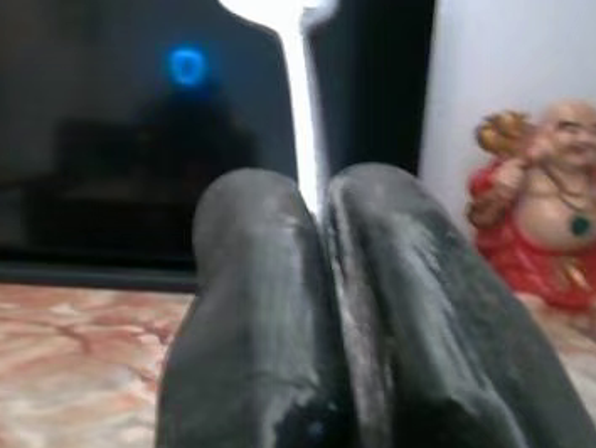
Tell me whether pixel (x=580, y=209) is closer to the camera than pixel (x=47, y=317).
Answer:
No.
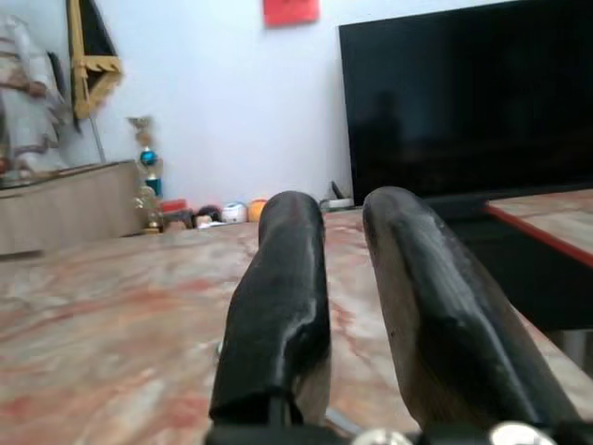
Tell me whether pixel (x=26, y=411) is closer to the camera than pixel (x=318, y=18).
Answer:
Yes.
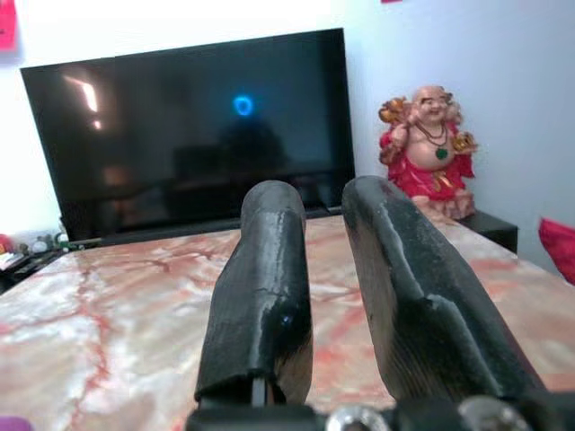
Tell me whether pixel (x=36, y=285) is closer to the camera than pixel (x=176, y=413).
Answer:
No.
